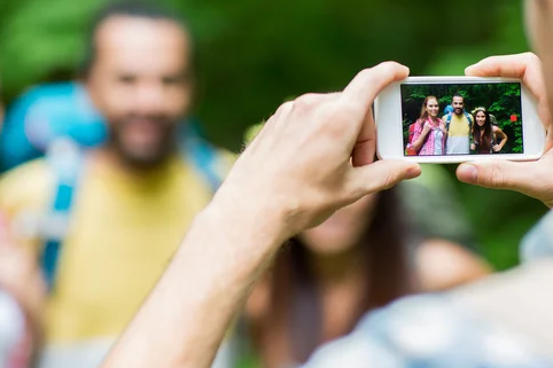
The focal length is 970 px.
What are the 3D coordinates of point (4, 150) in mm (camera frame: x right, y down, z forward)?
(-1073, -131, 3814)

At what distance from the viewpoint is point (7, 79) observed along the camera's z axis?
496cm

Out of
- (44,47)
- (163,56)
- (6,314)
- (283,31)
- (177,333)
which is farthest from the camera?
(283,31)

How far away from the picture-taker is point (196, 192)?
3.41 m

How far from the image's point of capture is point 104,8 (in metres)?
3.83

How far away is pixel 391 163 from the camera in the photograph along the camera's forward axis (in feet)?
3.47

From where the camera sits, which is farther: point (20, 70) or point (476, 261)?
point (20, 70)

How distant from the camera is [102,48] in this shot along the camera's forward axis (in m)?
3.63

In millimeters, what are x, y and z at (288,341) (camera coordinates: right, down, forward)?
(36, 468, 2886)

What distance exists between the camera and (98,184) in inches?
132

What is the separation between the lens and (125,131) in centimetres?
349

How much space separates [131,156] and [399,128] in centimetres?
239

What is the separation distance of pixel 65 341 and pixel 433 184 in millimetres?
1395

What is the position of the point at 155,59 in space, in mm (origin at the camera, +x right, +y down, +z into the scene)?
(-438, -452, 3498)

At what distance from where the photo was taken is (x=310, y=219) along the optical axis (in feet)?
3.30

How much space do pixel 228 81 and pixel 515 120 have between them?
4687 millimetres

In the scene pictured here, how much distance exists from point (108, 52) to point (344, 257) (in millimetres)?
1305

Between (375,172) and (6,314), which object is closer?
(375,172)

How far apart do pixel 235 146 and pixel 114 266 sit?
7.54 ft

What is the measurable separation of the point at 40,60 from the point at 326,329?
2511 mm

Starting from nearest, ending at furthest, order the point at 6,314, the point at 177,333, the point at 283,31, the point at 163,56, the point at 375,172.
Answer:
the point at 177,333
the point at 375,172
the point at 6,314
the point at 163,56
the point at 283,31

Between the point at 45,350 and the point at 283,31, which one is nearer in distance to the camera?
the point at 45,350

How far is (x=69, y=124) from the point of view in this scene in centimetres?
355
